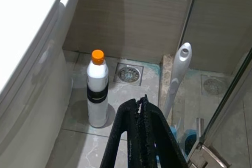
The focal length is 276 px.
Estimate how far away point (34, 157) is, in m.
0.742
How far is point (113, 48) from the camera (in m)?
1.040
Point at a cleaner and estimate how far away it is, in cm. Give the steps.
Position in the image: (97, 90)
Opposite edges: (87, 88), (108, 88)
Apparent size = 108 - 87 = 21 px
Physical size ≈ 5.7 cm
Distance from the camera = focal length · physical size / apparent size = 276 · 5.7 / 21 = 74.9 cm
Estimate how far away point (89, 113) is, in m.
0.848
